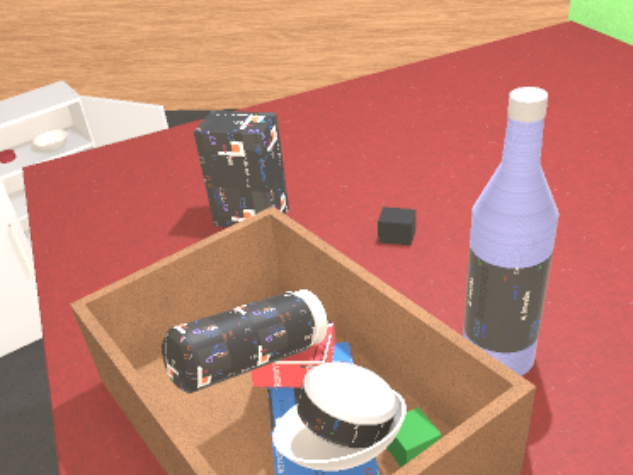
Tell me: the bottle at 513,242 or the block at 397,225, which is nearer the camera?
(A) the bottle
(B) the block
(A)
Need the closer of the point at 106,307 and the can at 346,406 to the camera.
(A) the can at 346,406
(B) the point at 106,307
(A)
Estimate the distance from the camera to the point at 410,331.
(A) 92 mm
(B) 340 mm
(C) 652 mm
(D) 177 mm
(C)
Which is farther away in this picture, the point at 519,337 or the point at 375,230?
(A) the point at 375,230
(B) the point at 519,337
(A)
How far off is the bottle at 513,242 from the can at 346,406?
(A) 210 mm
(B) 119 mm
(A)
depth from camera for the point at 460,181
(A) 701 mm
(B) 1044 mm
(B)
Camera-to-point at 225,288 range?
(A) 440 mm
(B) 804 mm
(B)
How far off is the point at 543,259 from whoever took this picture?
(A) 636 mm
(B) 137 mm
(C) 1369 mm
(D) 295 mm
(A)
